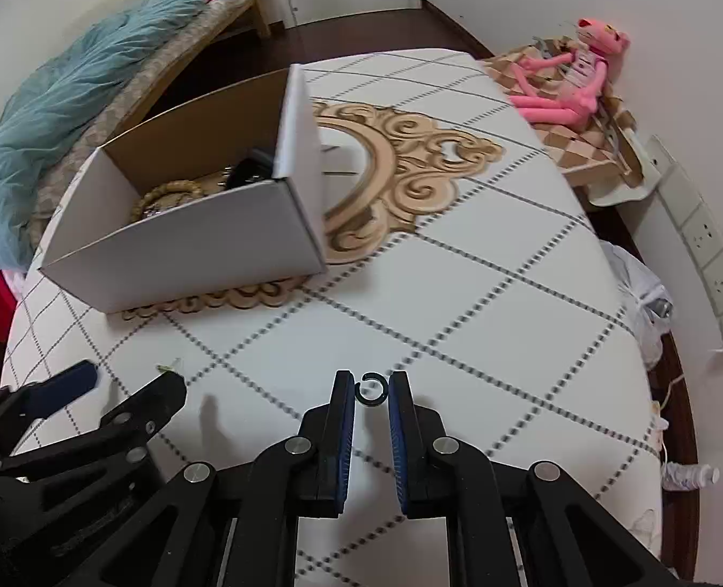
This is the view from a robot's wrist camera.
Can you tell me whether the spot at (448, 481) or the spot at (284, 203) is closer to the camera? Answer: the spot at (448, 481)
please estimate depth for the spot at (471, 493) Answer: ~5.5 cm
Find the difference in distance from the camera, the spot at (142, 218) versus the spot at (405, 250). Answer: ~5.2 cm
Which is the more distant of the spot at (477, 232) and the spot at (119, 412)? Answer: the spot at (477, 232)
